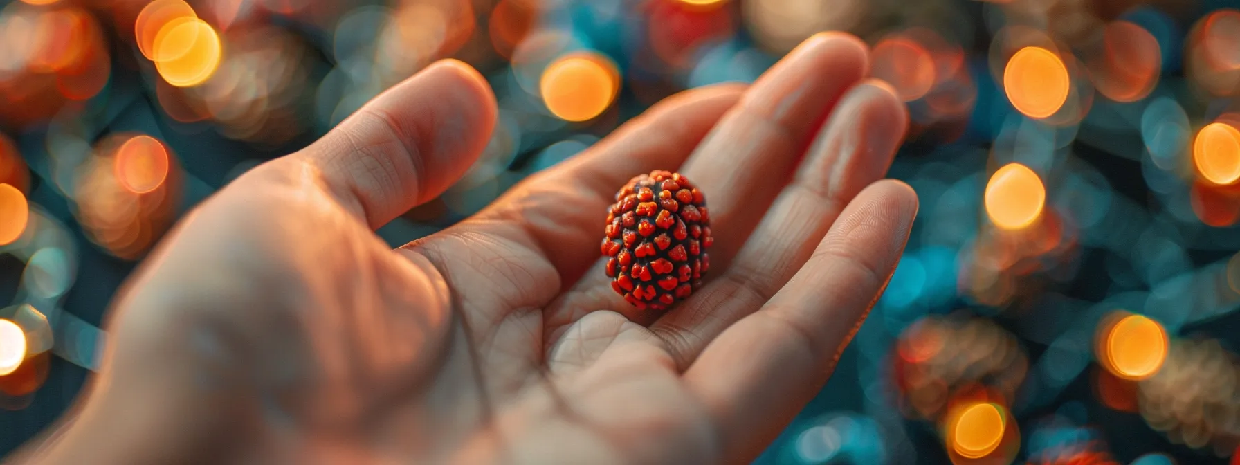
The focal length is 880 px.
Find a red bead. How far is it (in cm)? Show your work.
Location: (656, 241)
Edges: (649, 309), (665, 171)
Size in pixels = sqrt((665 - 649)^2 + (309 - 171)^2) = 139 px
Physical size ≈ 2.7 cm
Depth = focal length * physical size / size in pixels = 880 * 2.7 / 139 = 17.1 cm
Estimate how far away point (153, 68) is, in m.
0.23
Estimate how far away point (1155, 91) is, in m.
0.21
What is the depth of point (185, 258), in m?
0.12
